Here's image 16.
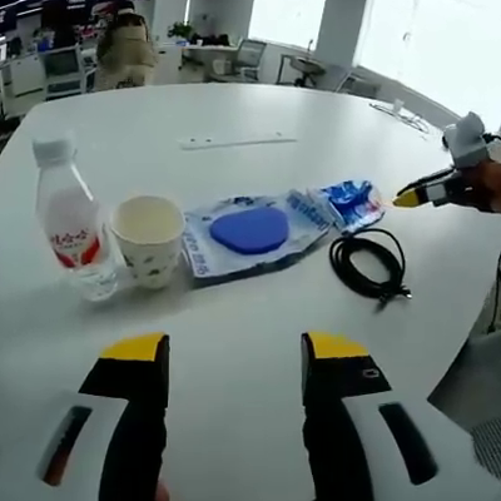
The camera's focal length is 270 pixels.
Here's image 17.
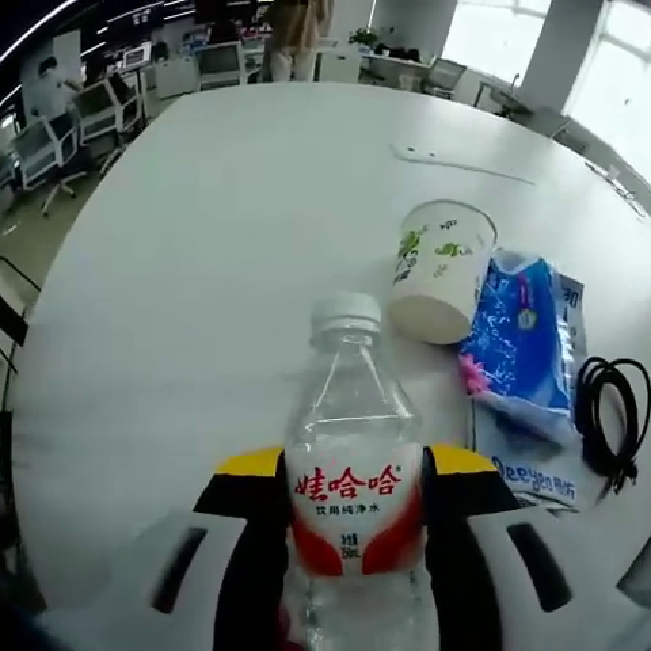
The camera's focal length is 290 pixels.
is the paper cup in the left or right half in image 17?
right
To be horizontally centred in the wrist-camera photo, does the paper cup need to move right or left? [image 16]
right
